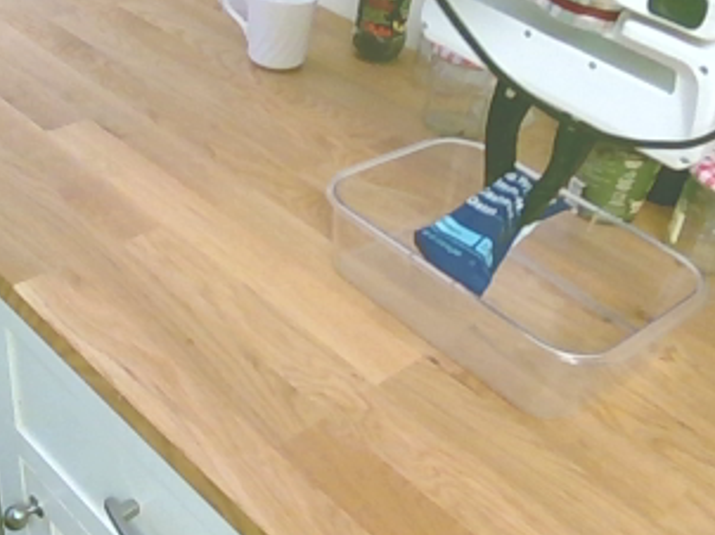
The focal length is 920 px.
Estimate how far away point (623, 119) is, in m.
0.535
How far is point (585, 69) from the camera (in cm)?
53.9
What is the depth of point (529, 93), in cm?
58.0
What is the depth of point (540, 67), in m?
0.559
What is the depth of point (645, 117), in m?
0.526
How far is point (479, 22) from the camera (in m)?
0.576
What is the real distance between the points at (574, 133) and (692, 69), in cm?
8.8
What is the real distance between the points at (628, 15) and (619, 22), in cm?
1.4
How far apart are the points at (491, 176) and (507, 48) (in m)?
0.092
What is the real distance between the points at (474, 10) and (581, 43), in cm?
7.3
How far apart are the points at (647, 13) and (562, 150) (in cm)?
11.2
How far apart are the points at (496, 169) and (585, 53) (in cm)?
10.7
